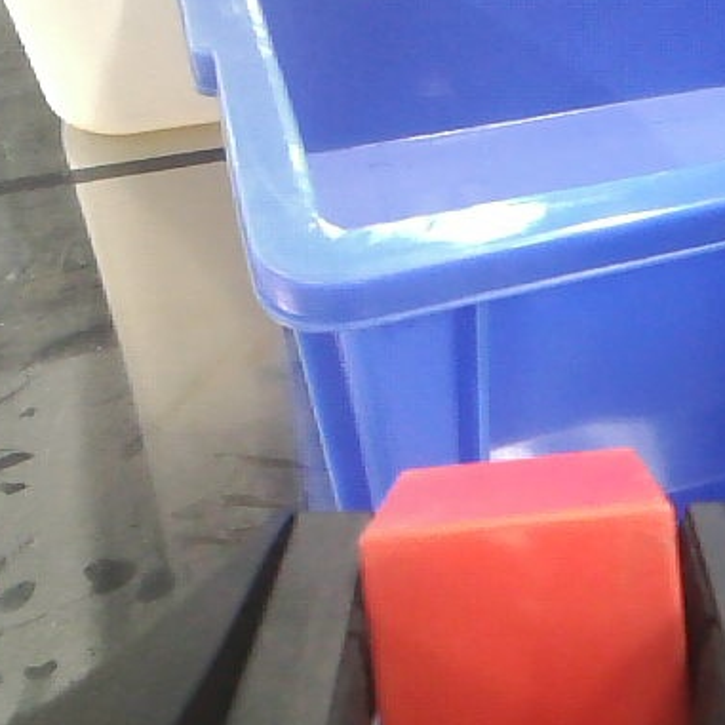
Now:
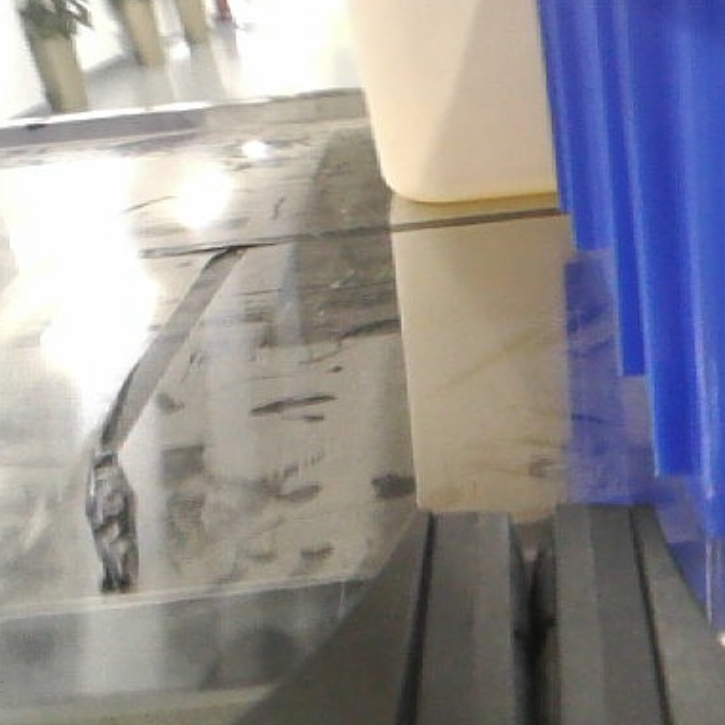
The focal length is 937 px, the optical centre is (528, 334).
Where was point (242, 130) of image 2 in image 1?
out of view
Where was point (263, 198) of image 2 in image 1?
out of view
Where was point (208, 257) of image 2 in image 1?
out of view
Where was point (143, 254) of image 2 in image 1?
out of view
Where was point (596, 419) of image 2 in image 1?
[300, 466]
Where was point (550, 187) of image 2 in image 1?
hidden
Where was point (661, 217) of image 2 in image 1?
[337, 402]
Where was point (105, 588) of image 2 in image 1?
out of view
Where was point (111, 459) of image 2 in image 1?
out of view
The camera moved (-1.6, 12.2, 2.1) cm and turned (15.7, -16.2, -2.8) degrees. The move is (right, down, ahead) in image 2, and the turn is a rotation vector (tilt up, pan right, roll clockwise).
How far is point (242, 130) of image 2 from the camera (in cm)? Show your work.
Same point in image 1: out of view, so can't triangulate
Depth by eye: about 88.3 cm
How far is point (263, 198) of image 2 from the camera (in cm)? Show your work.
Same point in image 1: out of view, so can't triangulate
Depth by eye: about 64.7 cm
